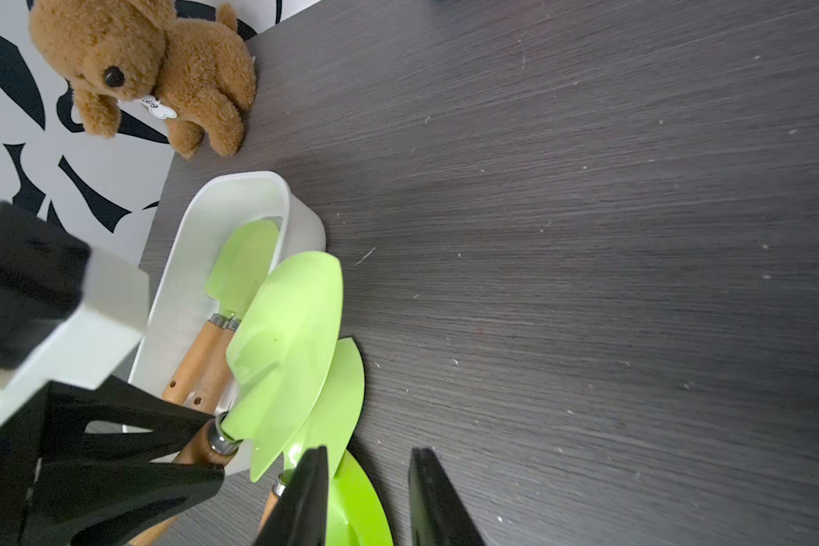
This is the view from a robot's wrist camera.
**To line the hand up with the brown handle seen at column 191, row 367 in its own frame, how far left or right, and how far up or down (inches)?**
Left: 7.1 inches; down: 5.9 inches.

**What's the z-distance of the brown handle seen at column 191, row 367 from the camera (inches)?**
13.6 inches.

